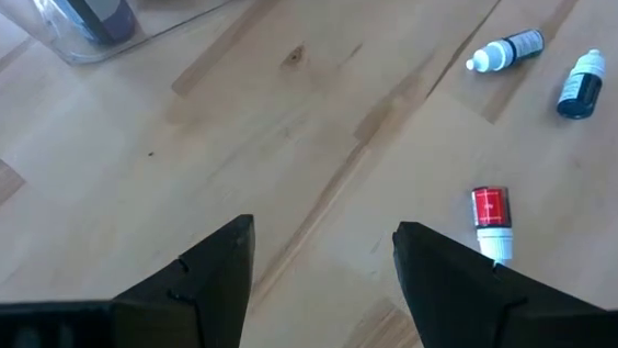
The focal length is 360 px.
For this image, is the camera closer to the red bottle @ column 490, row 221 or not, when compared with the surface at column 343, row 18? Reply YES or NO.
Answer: YES
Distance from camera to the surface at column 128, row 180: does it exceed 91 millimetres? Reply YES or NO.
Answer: YES
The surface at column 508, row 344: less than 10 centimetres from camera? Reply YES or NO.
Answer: YES
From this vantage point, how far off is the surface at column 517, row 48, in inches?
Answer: 9.9 inches
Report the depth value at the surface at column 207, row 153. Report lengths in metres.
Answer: 0.224 metres
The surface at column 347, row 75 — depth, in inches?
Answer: 9.8 inches
